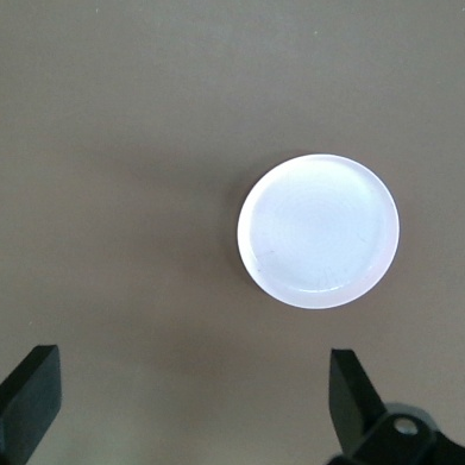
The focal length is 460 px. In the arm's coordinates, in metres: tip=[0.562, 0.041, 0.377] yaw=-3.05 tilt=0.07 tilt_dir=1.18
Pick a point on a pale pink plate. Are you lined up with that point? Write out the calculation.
Pale pink plate: pixel (319, 230)
Spot straight below the gripper: (228, 185)
Error right in the picture ≈ 0.107 m
Error up in the picture ≈ -0.053 m
Picture right, in the arm's axes = (cos(yaw), sin(yaw)) = (cos(-3.05), sin(-3.05)) = (-0.996, -0.091)
Picture up, in the arm's axes = (-sin(yaw), cos(yaw)) = (0.091, -0.996)
Move = error right * picture right + error up * picture up = 0.107 * (-0.996, -0.091) + (-0.053) * (0.091, -0.996) = (-0.111, 0.043) m
Target = tip + move = (0.562, 0.041) + (-0.111, 0.043) = (0.451, 0.084) m
Length of the move = sqrt((-0.111)^2 + 0.043^2) = 0.119 m
Lined up (within 0.02 m)? 0.119 >= 0.02, so no
